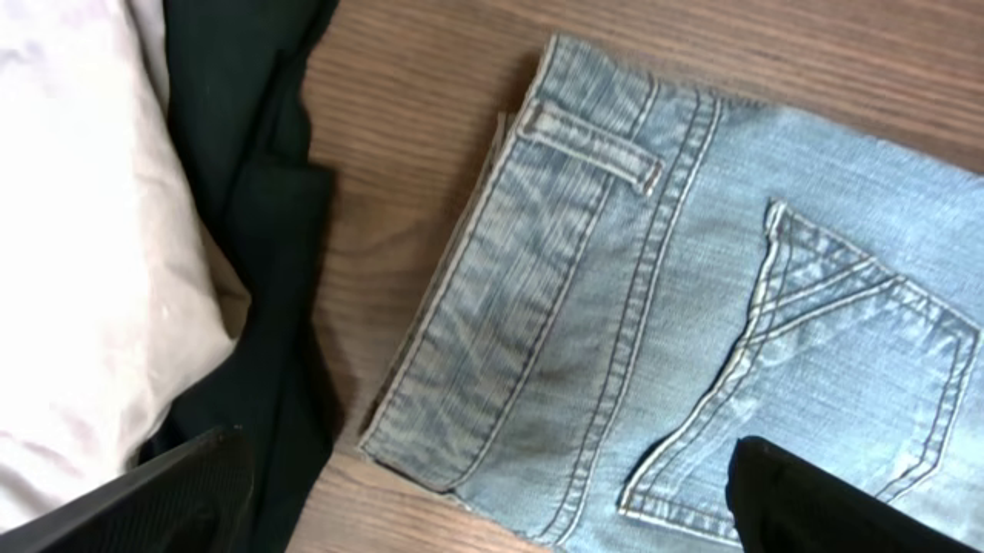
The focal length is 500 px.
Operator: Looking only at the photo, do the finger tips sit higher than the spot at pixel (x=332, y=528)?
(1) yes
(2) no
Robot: (1)
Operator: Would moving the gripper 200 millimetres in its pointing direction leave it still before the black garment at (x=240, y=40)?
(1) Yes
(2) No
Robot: (2)
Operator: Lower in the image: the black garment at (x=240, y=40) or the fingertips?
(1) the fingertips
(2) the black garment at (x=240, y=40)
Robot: (1)
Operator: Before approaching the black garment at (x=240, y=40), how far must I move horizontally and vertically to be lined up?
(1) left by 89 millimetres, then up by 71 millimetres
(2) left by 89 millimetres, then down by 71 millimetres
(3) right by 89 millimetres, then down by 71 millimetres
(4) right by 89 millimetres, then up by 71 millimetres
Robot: (1)
